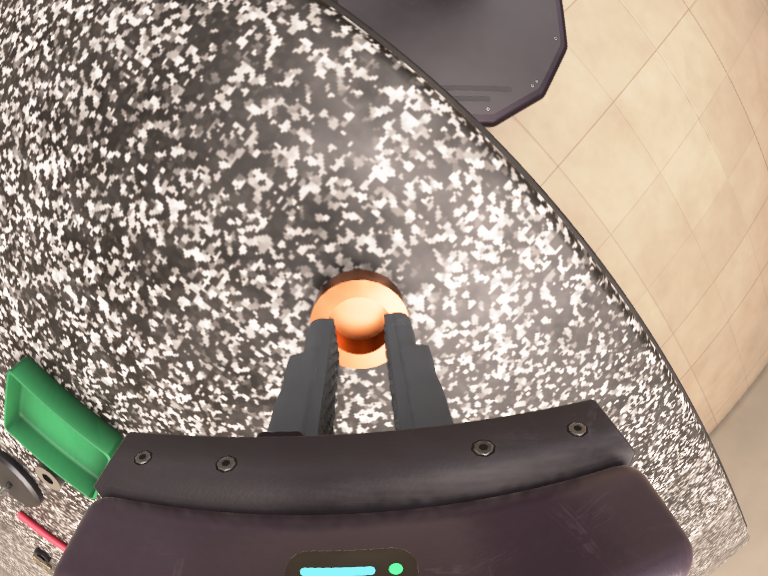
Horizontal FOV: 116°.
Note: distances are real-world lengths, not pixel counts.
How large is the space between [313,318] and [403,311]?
0.164 ft

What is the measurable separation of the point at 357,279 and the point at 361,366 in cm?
5.4

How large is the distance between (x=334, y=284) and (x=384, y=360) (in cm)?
5.4

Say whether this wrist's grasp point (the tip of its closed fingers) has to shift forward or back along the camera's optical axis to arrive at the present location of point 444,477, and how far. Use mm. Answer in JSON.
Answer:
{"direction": "back", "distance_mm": 101}

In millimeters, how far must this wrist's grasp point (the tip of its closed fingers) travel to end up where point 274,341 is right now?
92

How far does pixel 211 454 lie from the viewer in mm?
67

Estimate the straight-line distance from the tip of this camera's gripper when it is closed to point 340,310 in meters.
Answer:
0.066

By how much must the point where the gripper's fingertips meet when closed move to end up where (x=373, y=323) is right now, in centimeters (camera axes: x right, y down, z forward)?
(0.4, 0.1, 6.8)

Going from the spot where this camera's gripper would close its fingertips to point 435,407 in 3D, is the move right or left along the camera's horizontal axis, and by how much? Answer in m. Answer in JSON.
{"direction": "right", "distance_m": 0.024}

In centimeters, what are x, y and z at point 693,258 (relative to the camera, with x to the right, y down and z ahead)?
(119.0, -11.3, 111.5)

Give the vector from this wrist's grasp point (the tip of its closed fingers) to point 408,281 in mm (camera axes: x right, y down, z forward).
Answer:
(24, -25, 60)

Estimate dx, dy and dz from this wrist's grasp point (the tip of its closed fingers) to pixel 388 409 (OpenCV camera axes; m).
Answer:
(0.013, 0.064, 0.093)

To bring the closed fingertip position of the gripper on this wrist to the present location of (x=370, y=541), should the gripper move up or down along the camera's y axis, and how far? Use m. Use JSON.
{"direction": "down", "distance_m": 0.018}

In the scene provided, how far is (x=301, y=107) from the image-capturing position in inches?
7.21

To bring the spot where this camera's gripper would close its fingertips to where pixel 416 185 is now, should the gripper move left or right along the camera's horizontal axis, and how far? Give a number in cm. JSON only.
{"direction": "right", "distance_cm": 2.8}

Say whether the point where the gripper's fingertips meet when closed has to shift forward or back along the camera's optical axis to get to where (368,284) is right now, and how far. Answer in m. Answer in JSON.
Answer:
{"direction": "forward", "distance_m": 0.040}

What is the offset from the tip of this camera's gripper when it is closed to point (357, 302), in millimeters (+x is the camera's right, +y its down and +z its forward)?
(-6, -12, 63)

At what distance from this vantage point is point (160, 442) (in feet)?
0.228

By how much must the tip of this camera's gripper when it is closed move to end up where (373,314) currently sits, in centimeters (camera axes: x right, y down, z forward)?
(0.4, -0.5, 6.6)

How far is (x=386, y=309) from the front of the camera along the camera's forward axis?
208 millimetres
